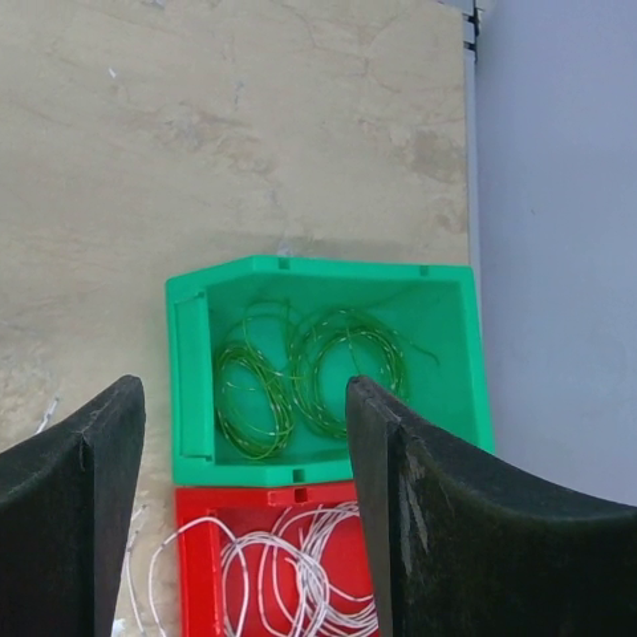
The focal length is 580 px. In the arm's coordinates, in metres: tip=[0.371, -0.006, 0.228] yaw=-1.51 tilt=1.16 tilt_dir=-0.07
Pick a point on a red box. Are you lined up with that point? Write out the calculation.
Red box: pixel (266, 504)
Going straight down, the gripper lands at: (150, 435)
Error right in the picture ≈ 0.052 m
Error up in the picture ≈ -0.038 m
Picture right, in the arm's axes = (cos(yaw), sin(yaw)) = (cos(-1.51), sin(-1.51)) = (0.061, -0.998)
Picture up, in the arm's axes = (-sin(yaw), cos(yaw)) = (0.998, 0.061)
Move = error right * picture right + error up * picture up = 0.052 * (0.061, -0.998) + (-0.038) * (0.998, 0.061) = (-0.035, -0.054) m
New position = tip + move = (0.371, -0.006) + (-0.035, -0.054) = (0.336, -0.060) m
Distance to move = sqrt((-0.035)^2 + (-0.054)^2) = 0.064 m
Lined up (within 0.02 m)? 0.064 >= 0.02, so no
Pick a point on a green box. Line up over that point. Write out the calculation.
Green box: pixel (417, 297)
Going straight down, the gripper lands at: (150, 435)
Error right in the picture ≈ 0.159 m
Error up in the picture ≈ 0.085 m
Picture right, in the arm's axes = (cos(yaw), sin(yaw)) = (cos(-1.51), sin(-1.51)) = (0.061, -0.998)
Picture up, in the arm's axes = (-sin(yaw), cos(yaw)) = (0.998, 0.061)
Move = error right * picture right + error up * picture up = 0.159 * (0.061, -0.998) + 0.085 * (0.998, 0.061) = (0.095, -0.153) m
New position = tip + move = (0.371, -0.006) + (0.095, -0.153) = (0.466, -0.159) m
Distance to move = sqrt(0.095^2 + (-0.153)^2) = 0.180 m
Lined up before the move (within 0.02 m)? 0.180 >= 0.02, so no
